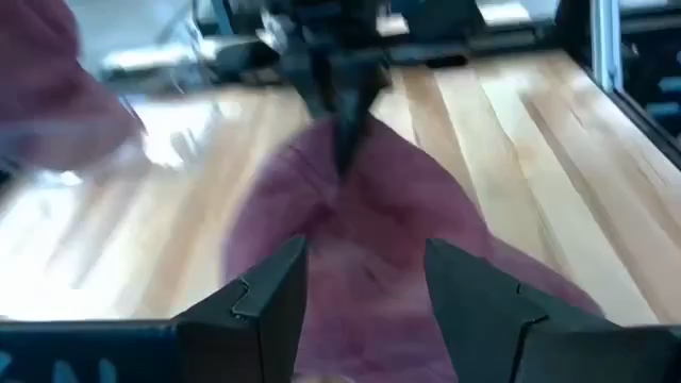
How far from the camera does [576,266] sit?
0.857ft

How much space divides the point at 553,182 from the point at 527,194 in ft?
0.10

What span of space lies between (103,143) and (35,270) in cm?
14.0

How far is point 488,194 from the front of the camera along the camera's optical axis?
32.0cm

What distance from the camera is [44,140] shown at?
1.121 ft

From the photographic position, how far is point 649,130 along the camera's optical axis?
35.0 cm

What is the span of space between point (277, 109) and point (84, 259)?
27.5 centimetres

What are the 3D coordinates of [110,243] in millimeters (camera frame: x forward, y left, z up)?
(336, 229, -48)

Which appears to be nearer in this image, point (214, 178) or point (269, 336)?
point (269, 336)

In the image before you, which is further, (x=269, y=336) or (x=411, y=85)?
(x=411, y=85)

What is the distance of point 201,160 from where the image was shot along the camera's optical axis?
40.7 centimetres

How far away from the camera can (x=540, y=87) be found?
1.394 ft

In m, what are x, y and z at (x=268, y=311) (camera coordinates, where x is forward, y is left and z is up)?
(0.066, 0.014, -0.022)

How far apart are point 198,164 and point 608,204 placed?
0.42 m

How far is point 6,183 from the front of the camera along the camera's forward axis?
16.59 inches

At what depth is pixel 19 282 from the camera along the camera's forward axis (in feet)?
1.03

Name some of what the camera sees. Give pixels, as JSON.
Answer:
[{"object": "hat", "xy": [361, 245]}]

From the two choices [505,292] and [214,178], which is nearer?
[505,292]
